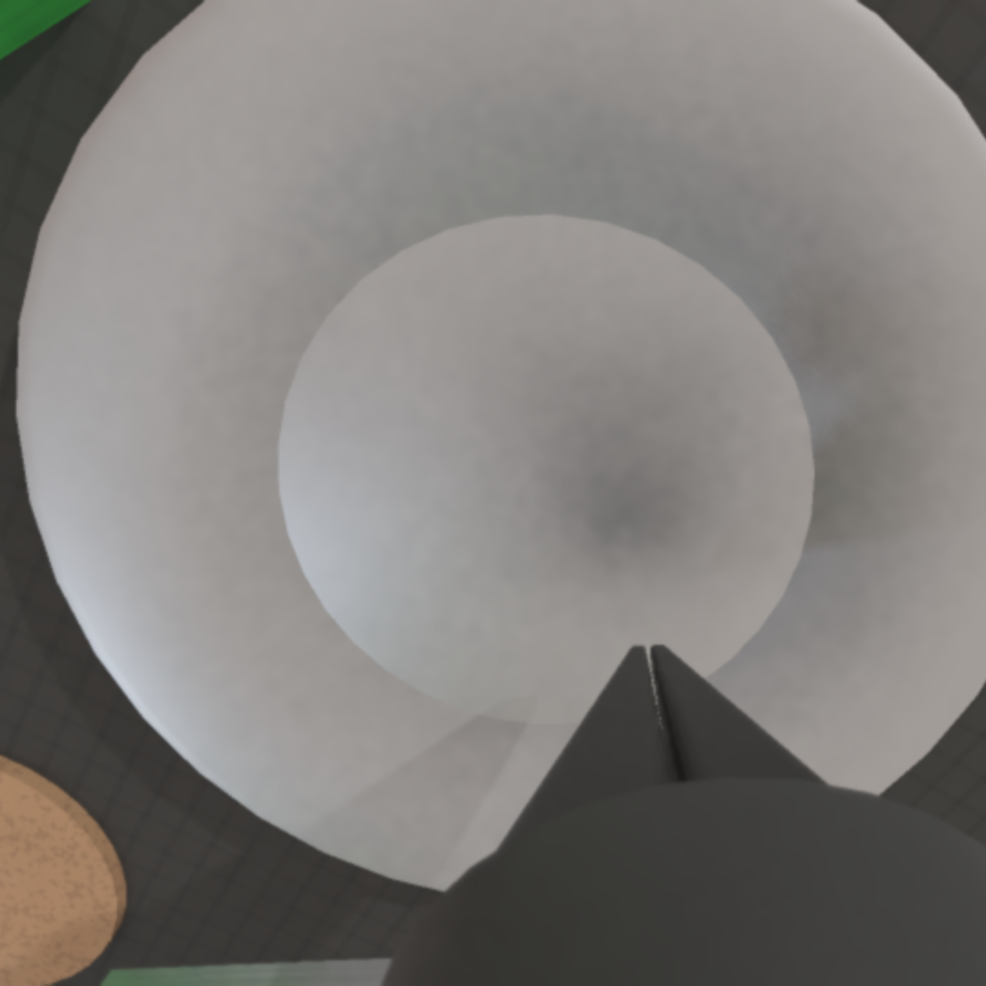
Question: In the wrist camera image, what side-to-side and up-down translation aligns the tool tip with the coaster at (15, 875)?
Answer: The lateral and vertical move bringing the gripper in line with the coaster is 0.185 m left and 0.090 m down.

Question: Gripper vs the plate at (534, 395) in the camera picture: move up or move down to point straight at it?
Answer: In the gripper's camera frame, the direction toward the plate is up.

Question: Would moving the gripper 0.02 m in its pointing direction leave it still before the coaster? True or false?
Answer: True

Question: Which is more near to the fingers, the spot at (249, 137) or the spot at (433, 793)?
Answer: The jaws are nearer to one of the spot at (249, 137) and the spot at (433, 793), namely the spot at (433, 793).

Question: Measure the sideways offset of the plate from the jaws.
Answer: The lateral move that lines the hand up with the plate is 0.025 m left.

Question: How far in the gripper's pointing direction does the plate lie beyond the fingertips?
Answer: The along-axis distance from the fingertips to the plate works out to 0.019 m.

